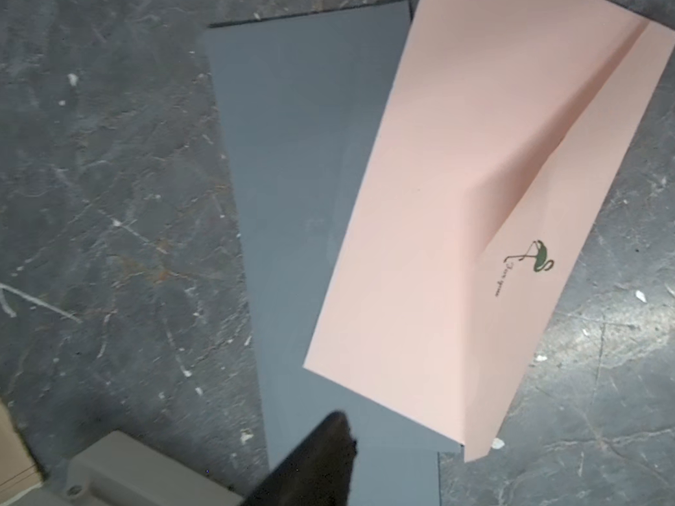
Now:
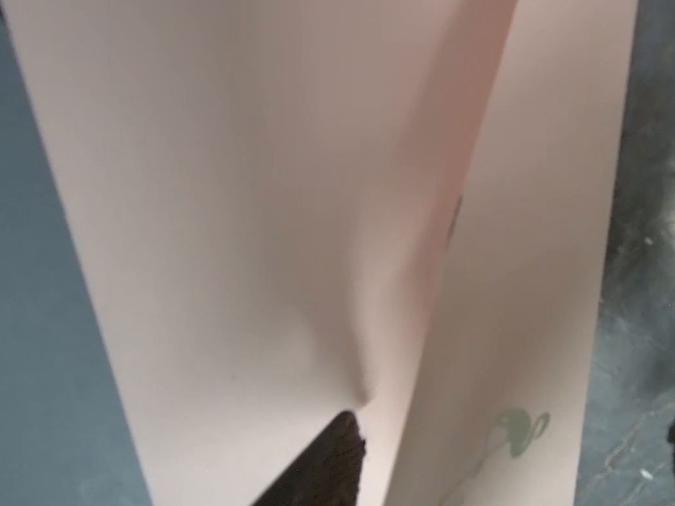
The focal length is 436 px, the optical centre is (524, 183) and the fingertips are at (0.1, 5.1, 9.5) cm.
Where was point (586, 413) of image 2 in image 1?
[568, 282]
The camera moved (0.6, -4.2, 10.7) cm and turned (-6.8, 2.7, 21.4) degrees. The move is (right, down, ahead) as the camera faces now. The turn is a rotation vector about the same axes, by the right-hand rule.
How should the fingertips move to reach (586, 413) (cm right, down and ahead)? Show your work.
Match in image 1: (568, 282)
Lens distortion: small
Corrected for the turn = (568, 282) rotated by (6.8, -2.7, -21.4) degrees = (570, 211)
Disparity in y = 211 - 413 = -202 px
Pixels from centre = 211 - 183 = 28 px
Depth = (focal length × move down - pixels from centre × move ahead) / disparity = (436 × (-4.2) - 28 × 10.7) / (-202) = (-1831.2 - 299.6) / (-202) = -2130.8 / (-202) = 10.5 cm
Right of the camera ≈ 1.5 cm
Down from the camera ≈ 5.2 cm
Offset = (right, down, depth) - fingertips = (1.5, 5.2, 10.5) - (0.1, 5.1, 9.5) = (1.4, 0.1, 1.0) cm
Is that point where the fingertips would close? maybe
